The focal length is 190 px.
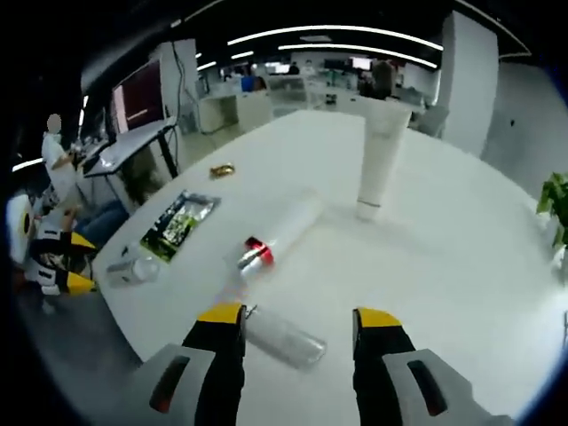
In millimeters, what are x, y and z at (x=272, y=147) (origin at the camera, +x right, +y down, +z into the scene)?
(-67, -219, 518)

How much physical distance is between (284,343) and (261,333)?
0.079ft

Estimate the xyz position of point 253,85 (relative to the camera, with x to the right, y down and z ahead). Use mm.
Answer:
(-635, -2054, 2221)

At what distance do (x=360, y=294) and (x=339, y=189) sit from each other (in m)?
0.214

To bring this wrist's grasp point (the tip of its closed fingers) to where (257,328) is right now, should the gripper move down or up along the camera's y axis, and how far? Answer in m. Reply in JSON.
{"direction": "down", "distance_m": 0.046}

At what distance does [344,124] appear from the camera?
707mm

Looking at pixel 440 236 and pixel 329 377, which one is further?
pixel 440 236

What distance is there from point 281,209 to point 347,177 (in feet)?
0.566

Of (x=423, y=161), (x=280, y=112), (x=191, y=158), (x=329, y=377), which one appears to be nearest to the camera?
(x=329, y=377)

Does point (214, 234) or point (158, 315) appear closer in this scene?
point (158, 315)

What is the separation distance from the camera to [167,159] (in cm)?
63.0

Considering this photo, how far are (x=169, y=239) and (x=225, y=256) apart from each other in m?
0.124

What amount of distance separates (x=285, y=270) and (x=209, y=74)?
16.331 ft

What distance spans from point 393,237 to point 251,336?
24.6cm

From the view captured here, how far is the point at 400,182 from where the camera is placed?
1.256 feet

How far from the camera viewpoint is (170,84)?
2413 mm

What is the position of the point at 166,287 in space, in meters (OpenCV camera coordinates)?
(-0.185, 0.093, 0.210)

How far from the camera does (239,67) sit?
3229 mm

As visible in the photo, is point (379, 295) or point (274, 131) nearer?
point (379, 295)

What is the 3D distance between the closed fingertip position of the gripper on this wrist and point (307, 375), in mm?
101

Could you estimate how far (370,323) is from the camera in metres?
0.082

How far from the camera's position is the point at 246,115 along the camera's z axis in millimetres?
2460

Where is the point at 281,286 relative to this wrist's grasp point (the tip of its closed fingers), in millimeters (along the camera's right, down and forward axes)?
(-28, 23, 93)

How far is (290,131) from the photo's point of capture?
62.7 cm

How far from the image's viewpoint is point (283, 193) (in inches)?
13.93

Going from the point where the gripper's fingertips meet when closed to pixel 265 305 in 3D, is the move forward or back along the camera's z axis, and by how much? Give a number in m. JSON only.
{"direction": "forward", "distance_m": 0.074}

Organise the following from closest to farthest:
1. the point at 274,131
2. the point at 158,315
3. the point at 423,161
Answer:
the point at 158,315, the point at 423,161, the point at 274,131
